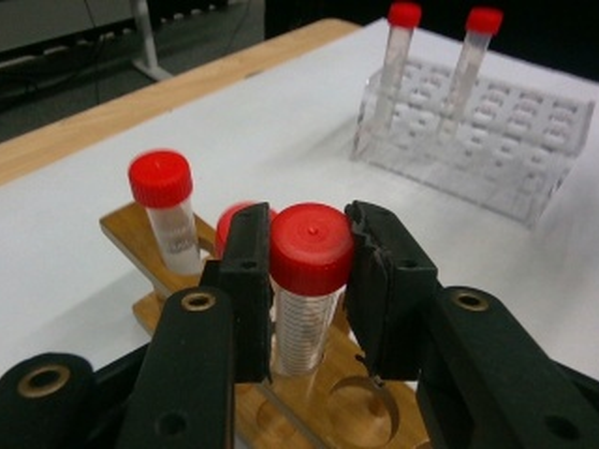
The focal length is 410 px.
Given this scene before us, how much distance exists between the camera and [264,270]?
72 mm

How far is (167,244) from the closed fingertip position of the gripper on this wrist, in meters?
0.065

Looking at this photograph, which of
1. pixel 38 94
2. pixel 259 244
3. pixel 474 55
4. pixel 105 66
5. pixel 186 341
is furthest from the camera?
pixel 105 66

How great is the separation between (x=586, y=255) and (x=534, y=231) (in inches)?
1.43

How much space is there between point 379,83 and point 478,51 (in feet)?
0.233

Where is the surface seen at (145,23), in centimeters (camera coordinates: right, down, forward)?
(-63.5, -82.6, 162.2)

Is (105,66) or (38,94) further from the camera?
(105,66)

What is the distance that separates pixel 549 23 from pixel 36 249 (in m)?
1.005

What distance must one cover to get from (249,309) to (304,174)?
28.5 centimetres

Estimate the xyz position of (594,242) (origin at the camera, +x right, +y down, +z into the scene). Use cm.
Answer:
(21.9, 1.3, 31.7)

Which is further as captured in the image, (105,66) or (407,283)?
(105,66)

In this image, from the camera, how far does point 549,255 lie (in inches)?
11.97

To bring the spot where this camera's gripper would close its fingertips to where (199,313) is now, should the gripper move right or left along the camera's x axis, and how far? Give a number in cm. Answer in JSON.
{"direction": "left", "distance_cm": 1.8}

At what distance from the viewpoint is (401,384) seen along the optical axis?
136 mm

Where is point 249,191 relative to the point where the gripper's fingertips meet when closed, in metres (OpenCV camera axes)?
(-0.043, -0.034, 0.217)

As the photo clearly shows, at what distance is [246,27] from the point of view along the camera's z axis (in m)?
2.239

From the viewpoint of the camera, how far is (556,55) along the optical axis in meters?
0.873

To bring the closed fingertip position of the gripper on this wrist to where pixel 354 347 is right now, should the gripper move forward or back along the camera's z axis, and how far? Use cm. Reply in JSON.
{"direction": "forward", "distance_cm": 3.1}

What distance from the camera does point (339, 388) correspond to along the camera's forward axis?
13.8cm

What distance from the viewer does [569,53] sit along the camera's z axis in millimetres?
853

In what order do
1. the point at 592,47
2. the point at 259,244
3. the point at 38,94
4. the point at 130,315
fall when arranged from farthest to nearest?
the point at 38,94 > the point at 592,47 > the point at 130,315 > the point at 259,244

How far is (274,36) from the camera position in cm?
154.5

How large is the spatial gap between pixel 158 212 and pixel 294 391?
76 millimetres

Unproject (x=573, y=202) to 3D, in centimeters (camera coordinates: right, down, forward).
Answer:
(22.4, -1.8, 34.8)

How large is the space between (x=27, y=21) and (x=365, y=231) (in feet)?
5.857

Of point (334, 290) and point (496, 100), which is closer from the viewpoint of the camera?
point (334, 290)

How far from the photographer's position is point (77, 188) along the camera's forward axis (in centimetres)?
32.0
